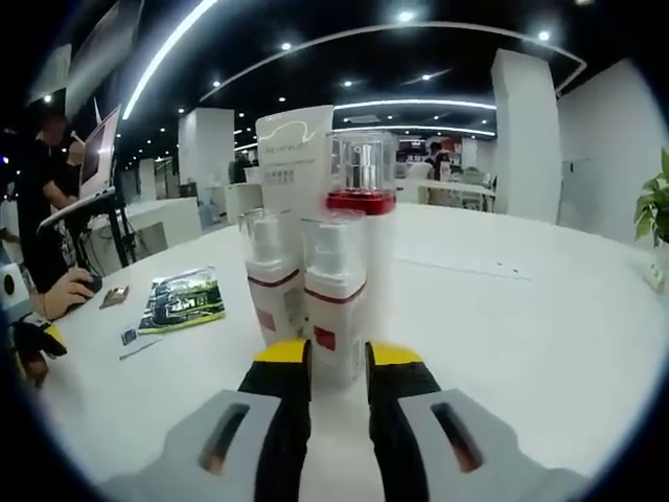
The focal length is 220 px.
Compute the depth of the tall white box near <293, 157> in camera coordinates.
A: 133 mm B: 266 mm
A
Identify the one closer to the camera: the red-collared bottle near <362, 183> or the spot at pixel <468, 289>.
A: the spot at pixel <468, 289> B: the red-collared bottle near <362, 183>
B
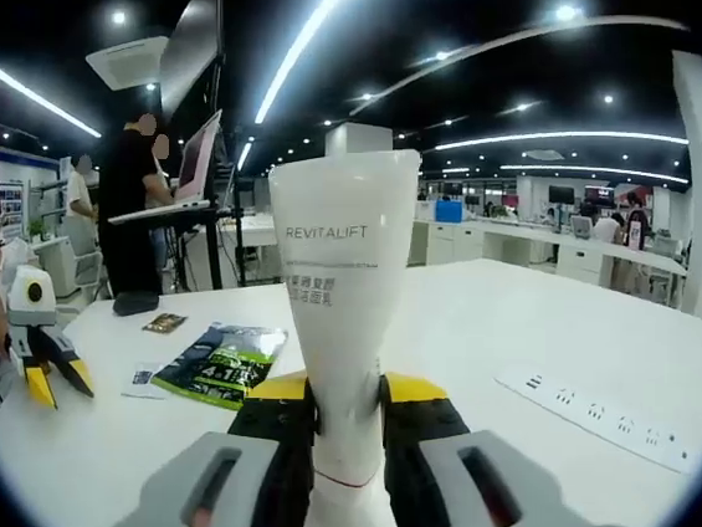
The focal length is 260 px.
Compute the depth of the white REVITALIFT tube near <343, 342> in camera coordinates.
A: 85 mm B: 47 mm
A
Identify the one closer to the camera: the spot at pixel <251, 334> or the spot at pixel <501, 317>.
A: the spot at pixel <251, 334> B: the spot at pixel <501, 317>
A
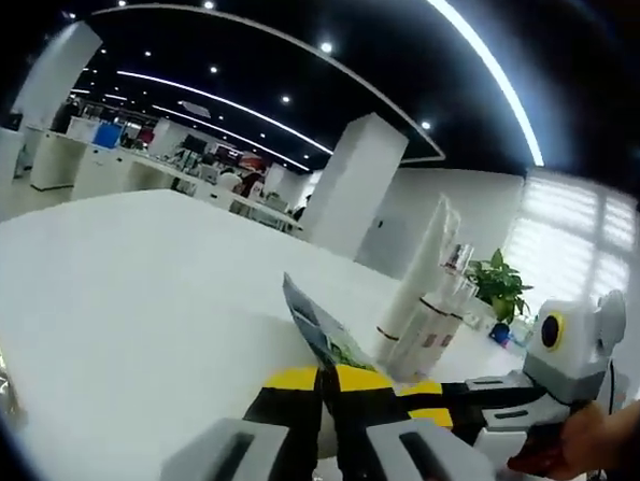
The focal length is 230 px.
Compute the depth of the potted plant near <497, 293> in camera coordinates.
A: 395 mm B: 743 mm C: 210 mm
B
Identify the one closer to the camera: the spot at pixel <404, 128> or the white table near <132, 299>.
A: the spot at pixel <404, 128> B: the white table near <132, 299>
B
